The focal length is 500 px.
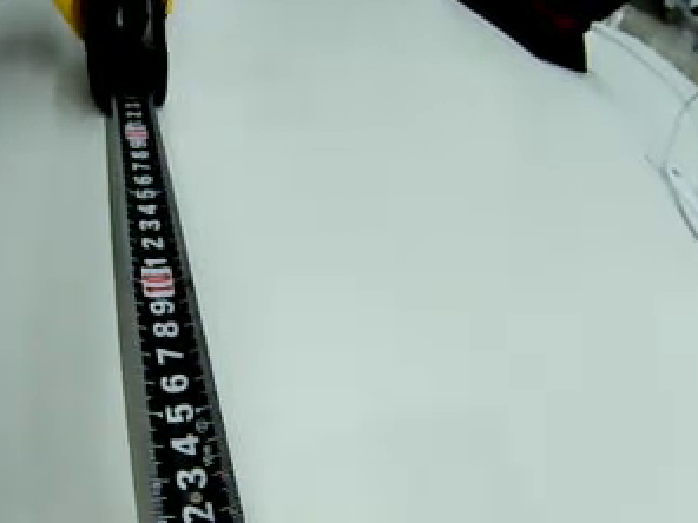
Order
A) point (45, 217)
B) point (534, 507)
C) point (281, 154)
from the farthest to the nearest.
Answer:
point (281, 154)
point (45, 217)
point (534, 507)

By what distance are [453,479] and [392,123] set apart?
205 millimetres

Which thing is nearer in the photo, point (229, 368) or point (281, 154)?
point (229, 368)

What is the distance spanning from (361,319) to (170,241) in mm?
78

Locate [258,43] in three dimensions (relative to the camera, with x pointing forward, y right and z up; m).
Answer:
(0.337, -0.058, 0.161)

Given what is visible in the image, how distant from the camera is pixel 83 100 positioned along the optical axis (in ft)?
0.829

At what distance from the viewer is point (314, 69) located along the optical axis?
32.2cm

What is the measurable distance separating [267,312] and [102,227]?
0.080 meters

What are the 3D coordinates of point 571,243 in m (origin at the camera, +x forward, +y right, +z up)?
(0.255, 0.124, 0.012)

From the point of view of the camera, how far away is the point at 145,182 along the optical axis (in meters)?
0.197

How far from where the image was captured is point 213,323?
16.9cm

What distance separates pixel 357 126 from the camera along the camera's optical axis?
27.9 centimetres

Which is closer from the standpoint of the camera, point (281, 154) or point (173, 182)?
point (173, 182)

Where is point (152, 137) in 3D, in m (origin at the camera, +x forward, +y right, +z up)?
(0.218, -0.090, 0.060)

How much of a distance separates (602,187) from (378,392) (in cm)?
24.0

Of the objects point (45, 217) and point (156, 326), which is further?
point (45, 217)

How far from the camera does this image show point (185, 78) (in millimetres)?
285

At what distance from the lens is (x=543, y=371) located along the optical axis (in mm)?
192

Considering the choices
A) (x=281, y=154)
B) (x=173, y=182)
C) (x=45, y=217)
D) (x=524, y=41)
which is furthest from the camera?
(x=524, y=41)

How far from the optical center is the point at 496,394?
0.179 m

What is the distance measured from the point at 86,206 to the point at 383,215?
5.26 inches

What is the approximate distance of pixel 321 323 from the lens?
0.181 metres

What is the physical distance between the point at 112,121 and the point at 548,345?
234 millimetres
